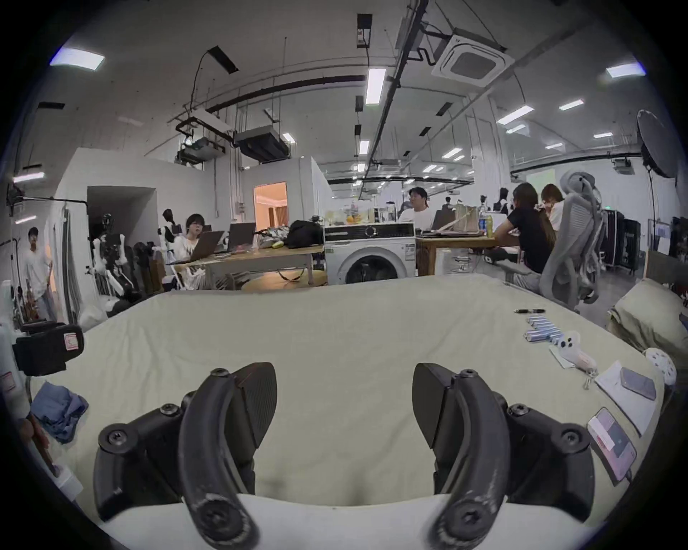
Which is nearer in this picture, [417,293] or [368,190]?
[417,293]

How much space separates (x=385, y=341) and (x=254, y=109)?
7490mm

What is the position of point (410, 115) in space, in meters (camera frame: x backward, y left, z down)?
(-5.867, -2.531, -6.047)

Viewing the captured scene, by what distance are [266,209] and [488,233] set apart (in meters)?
6.596

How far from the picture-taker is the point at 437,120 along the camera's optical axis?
6077 millimetres

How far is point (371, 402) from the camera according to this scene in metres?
0.285

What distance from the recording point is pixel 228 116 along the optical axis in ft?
13.524

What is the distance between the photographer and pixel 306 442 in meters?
0.216

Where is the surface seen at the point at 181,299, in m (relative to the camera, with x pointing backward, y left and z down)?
(-0.851, 0.858, 0.127)

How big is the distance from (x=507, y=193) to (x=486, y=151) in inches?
113.64

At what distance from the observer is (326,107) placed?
5.426m

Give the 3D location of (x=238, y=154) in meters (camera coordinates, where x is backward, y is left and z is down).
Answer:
(-5.185, 3.339, -3.853)

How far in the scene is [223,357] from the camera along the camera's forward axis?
410mm

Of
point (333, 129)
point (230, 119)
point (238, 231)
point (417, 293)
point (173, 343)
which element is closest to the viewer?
point (173, 343)

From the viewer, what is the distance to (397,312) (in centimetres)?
61.6

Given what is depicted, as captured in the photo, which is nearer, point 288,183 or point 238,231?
point 238,231

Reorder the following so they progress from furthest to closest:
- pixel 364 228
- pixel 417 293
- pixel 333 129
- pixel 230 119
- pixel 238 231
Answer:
pixel 333 129
pixel 230 119
pixel 238 231
pixel 364 228
pixel 417 293

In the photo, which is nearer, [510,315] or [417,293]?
[510,315]

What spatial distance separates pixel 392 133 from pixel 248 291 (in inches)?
351.70

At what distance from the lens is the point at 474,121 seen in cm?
430.0

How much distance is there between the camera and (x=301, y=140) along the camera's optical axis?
6895 mm

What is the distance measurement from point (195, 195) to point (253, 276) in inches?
181.60

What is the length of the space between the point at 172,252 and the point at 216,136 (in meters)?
3.916
